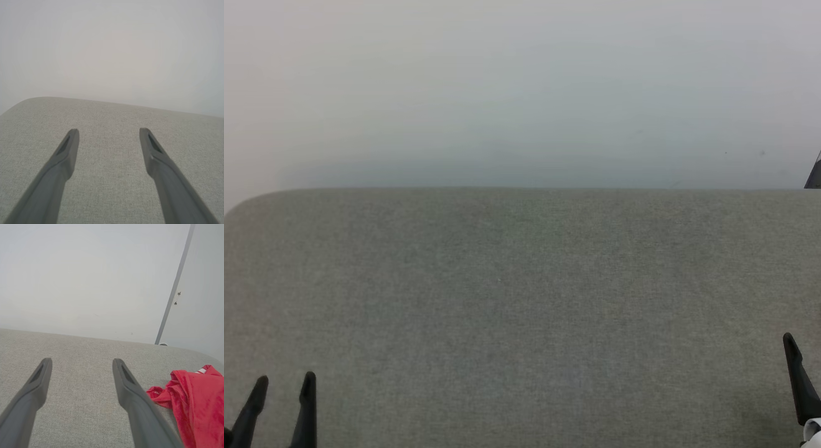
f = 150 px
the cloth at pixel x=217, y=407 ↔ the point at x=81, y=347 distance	27.5 centimeters
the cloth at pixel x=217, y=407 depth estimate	24.1 centimeters
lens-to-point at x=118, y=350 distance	40.2 centimeters
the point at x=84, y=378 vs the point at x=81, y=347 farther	The point at x=81, y=347
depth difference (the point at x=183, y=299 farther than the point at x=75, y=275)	12.1 centimeters
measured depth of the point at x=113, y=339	66.6 centimeters
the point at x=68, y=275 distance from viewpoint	54.7 centimeters
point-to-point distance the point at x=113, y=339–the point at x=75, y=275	29.8 centimeters
